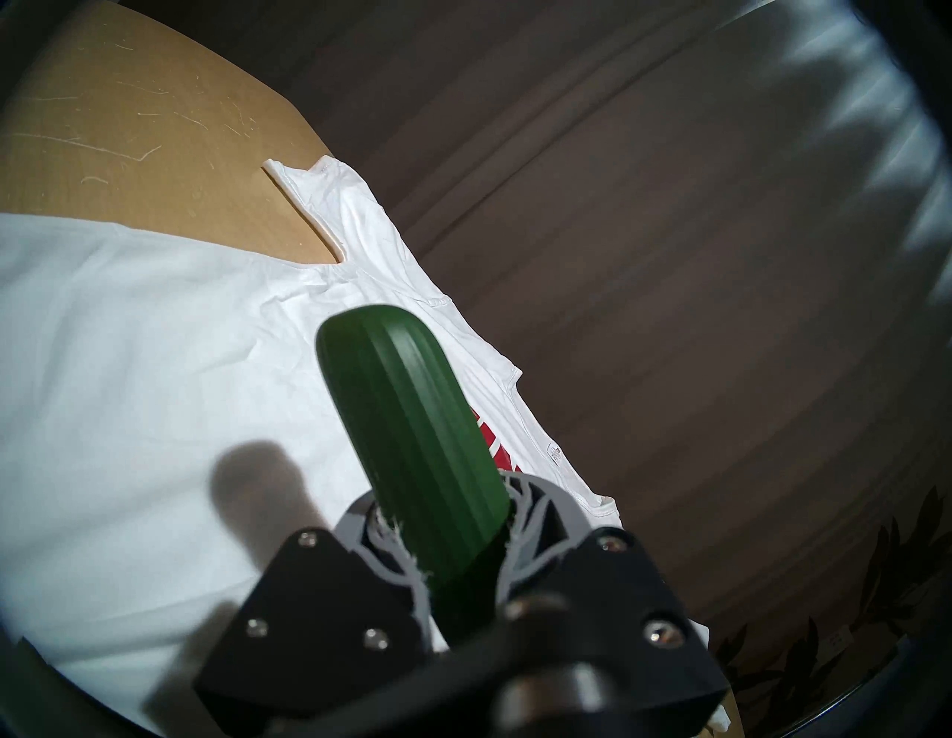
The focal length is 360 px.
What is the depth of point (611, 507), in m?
0.441
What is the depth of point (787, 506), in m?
0.931
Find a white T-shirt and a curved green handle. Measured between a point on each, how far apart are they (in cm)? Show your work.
White T-shirt: pixel (163, 395), depth ~ 9.9 cm
Curved green handle: pixel (404, 411), depth ~ 8.4 cm
Difference in the image plane ~ 7.9 cm
Depth difference = 9.9 - 8.4 = 1.5 cm
Straight-line distance = sqrt(difference in the image plane**2 + depth difference**2) = sqrt(7.9**2 + 1.5**2) = 8.0 cm
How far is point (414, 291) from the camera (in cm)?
36.2
